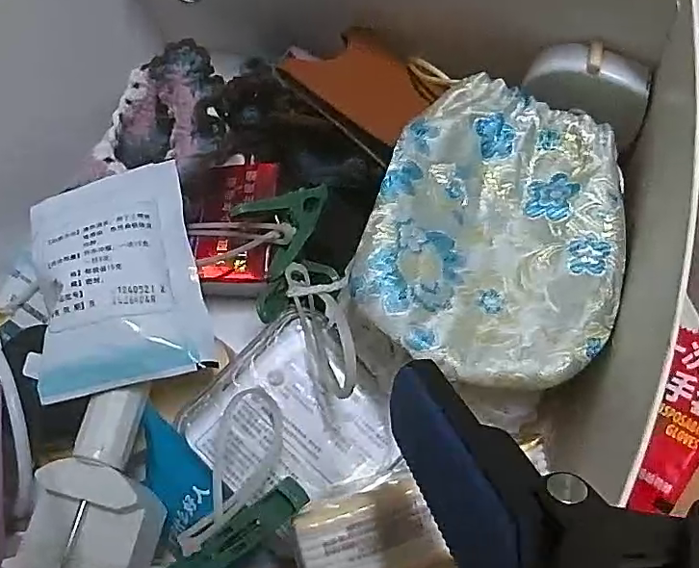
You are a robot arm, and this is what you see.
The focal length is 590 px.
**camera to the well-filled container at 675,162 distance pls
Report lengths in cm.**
14.9 centimetres.

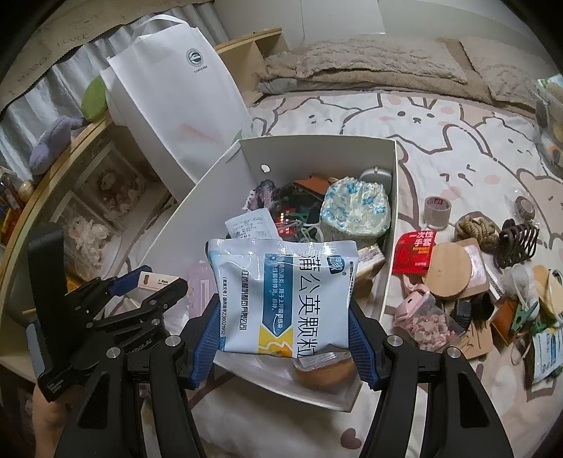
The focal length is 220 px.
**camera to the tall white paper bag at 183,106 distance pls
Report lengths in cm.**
30.2 centimetres.

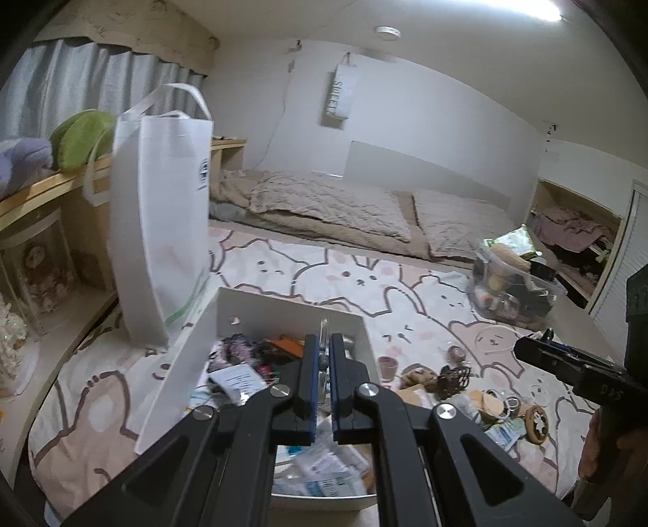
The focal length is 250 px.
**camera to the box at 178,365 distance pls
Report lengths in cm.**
25.4 centimetres.

